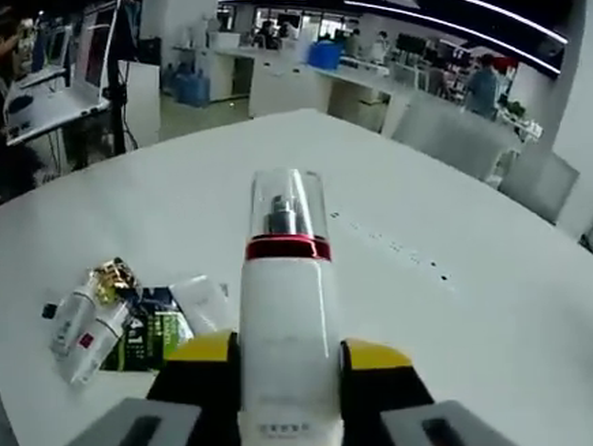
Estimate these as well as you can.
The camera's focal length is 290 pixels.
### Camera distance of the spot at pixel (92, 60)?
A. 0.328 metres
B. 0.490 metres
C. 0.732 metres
B. 0.490 metres

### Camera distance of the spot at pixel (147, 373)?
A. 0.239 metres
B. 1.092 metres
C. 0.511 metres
A. 0.239 metres

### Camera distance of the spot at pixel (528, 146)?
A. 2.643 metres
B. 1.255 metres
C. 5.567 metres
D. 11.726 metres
B. 1.255 metres

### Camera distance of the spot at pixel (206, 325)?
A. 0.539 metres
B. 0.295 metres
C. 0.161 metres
B. 0.295 metres

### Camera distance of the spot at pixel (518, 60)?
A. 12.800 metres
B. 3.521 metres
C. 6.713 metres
B. 3.521 metres

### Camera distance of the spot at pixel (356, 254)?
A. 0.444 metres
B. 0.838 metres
A. 0.444 metres

